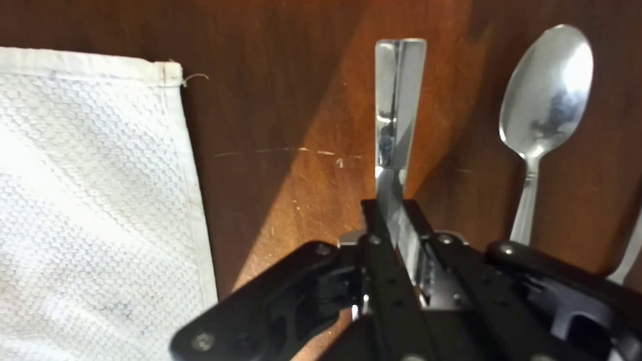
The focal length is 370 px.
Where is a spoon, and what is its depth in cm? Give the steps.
Location: (548, 96)
Opposite edges: (499, 115), (564, 142)
Span in pixels = √((564 - 499)² + (142 - 115)²) = 70 px
Actual span ≈ 3.0 cm
Depth = focal length · actual span / span in pixels = 370 · 3.0 / 70 = 15.9 cm
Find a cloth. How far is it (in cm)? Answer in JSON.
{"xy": [100, 210], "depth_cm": 19.7}
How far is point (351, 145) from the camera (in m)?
0.179
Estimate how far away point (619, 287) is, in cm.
10.1
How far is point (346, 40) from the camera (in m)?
0.164
